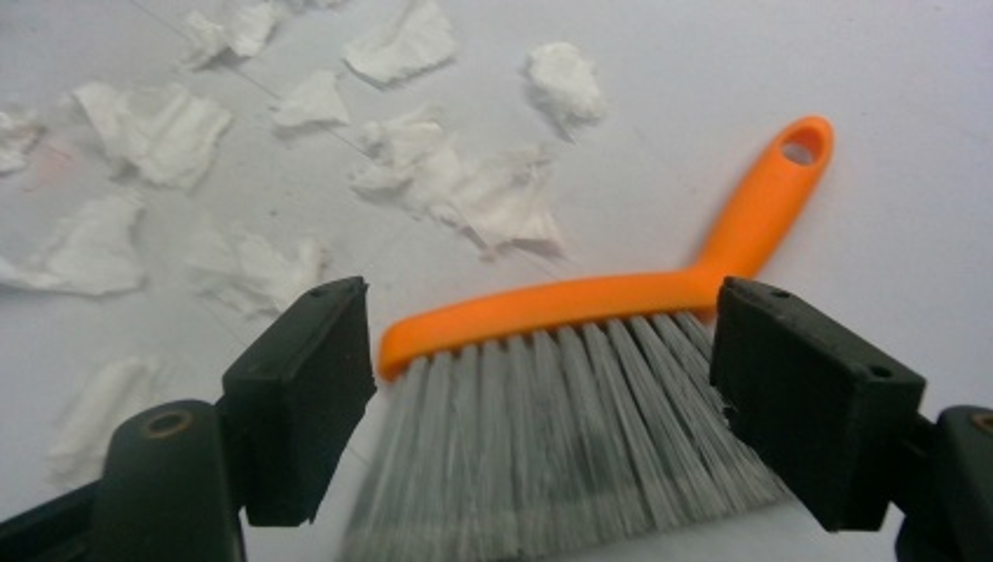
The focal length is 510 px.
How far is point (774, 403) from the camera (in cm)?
8.1
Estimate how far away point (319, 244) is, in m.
0.20
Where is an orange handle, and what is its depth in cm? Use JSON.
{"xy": [542, 307], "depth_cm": 16.3}
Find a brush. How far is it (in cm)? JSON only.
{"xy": [560, 448], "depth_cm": 14.5}
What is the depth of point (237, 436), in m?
0.07
